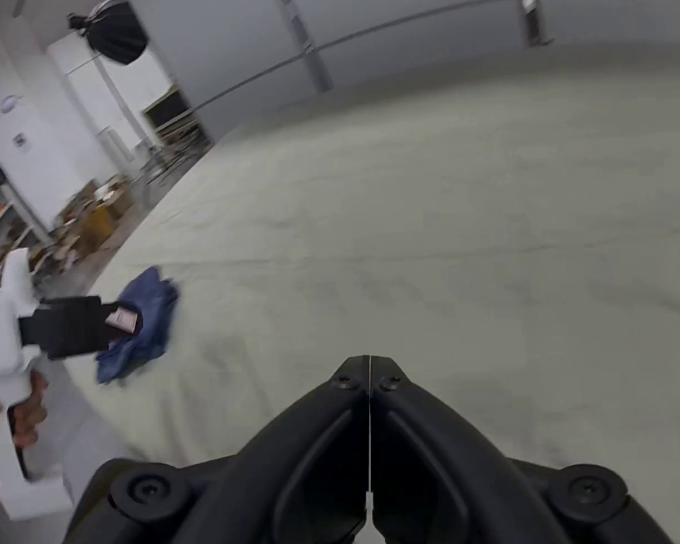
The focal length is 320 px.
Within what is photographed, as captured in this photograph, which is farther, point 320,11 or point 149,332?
point 320,11

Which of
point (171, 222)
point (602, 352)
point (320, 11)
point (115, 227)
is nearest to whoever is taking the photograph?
point (602, 352)

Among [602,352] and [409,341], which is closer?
[602,352]

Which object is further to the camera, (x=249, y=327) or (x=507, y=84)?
(x=507, y=84)

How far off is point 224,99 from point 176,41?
490 millimetres

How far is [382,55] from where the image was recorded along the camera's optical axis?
119.1 centimetres

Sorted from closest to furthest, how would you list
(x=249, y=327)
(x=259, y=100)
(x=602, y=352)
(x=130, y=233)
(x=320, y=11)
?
(x=602, y=352) < (x=249, y=327) < (x=320, y=11) < (x=259, y=100) < (x=130, y=233)

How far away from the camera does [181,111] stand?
10.549ft

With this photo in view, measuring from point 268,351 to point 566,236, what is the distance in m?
0.38

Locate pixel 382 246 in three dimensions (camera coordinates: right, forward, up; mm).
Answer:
(56, 415, 33)

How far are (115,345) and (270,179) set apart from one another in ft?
1.56

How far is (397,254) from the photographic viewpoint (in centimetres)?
39.6

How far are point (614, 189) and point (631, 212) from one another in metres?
0.04

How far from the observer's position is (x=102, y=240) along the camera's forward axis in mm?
3000

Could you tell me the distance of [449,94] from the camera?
2.043 feet

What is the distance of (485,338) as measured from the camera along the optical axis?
28.2 centimetres

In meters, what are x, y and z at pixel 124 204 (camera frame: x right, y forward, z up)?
(-2.760, 3.400, 0.756)

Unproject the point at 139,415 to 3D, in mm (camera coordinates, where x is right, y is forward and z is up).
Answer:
(-310, 404, -230)

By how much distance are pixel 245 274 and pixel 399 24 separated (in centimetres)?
124.0

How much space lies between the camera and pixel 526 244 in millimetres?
317

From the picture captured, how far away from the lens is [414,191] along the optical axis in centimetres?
45.6

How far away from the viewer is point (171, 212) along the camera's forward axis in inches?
33.95

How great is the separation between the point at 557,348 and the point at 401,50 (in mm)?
1379
